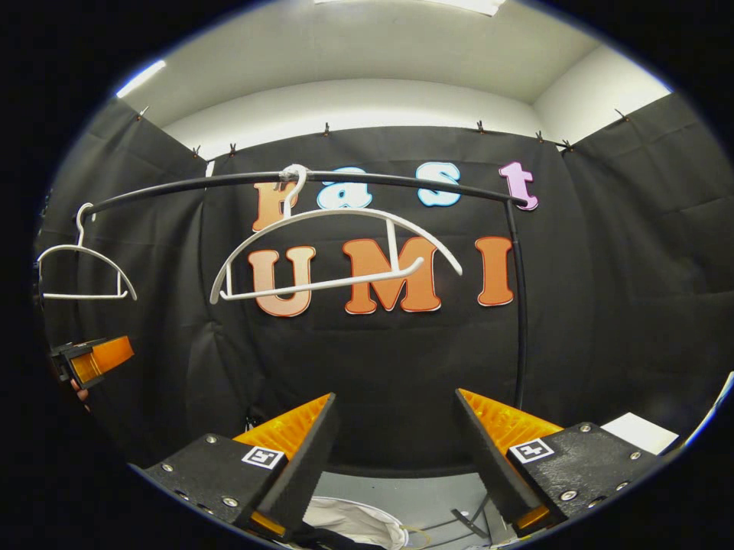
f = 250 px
Point [310, 393] is how far from the camera? Give it in cm. Leave out the unit. Answer: 97
Give me the range from the camera to point [255, 278]. Give it in cm. Leave out the unit. Answer: 111
Range to point [484, 295]? Give it in cm. Leave out the unit. Answer: 89
Depth to point [311, 376], please. Give it in cm. Leave out the unit. Answer: 98
What's the camera's distance to point [596, 224]? Give it in cm. Leave out the unit. Answer: 77
